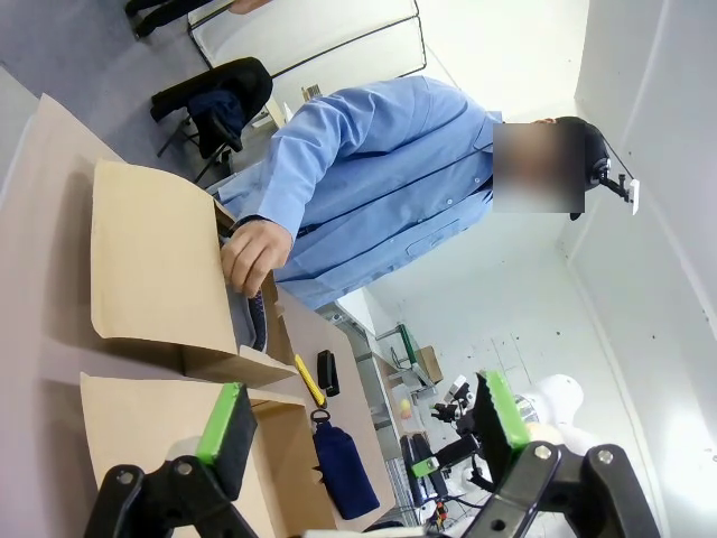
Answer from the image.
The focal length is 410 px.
<question>Looking at this photo, would you say the surface at (452, 356) is nearer to the camera than the surface at (640, 274)? Return a boolean.</question>
<answer>false</answer>
<question>Looking at this photo, would you say the surface at (219, 277) is nearer to the camera than the surface at (639, 224)? Return a boolean.</question>
<answer>true</answer>
<question>Looking at this photo, would you say the surface at (639, 333) is nearer to the camera than the surface at (559, 246)? Return a boolean.</question>
<answer>true</answer>
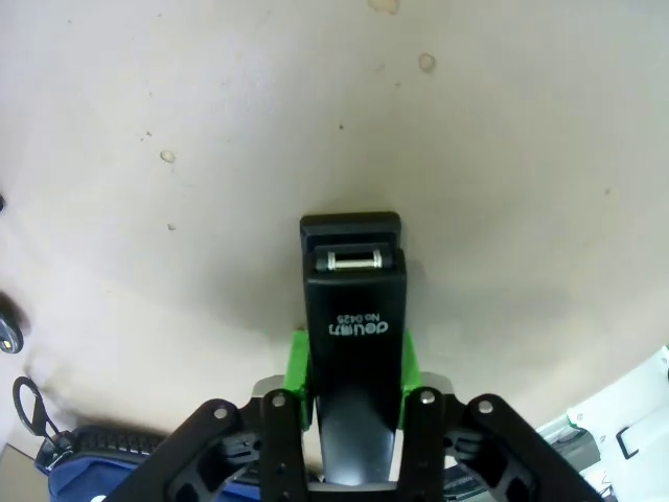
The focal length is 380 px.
<question>Looking at this photo, would you say the surface at (630, 195) is nearer to the camera than the surface at (530, 438)? Return a boolean.</question>
<answer>false</answer>
<question>Looking at this photo, would you say the surface at (51, 344) is nearer to the camera than the surface at (359, 326)? Return a boolean.</question>
<answer>false</answer>
<question>Looking at this photo, would you say the surface at (116, 288) is nearer to the camera than the surface at (255, 178)? Return a boolean.</question>
<answer>false</answer>
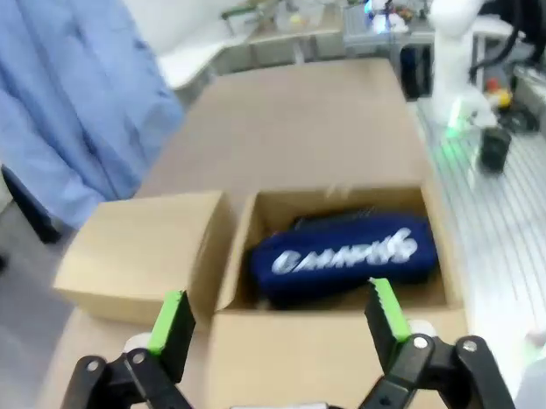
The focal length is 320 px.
<question>Looking at this photo, would you say the surface at (30, 90) is nearer to the camera than the surface at (17, 233)? Return a boolean.</question>
<answer>true</answer>
<question>Looking at this photo, would you say the surface at (362, 83) is nearer to the camera than the surface at (56, 98)? Return a boolean.</question>
<answer>false</answer>
<question>Looking at this photo, would you say the surface at (530, 180) is nearer to the camera than the surface at (90, 352)? Return a boolean.</question>
<answer>false</answer>
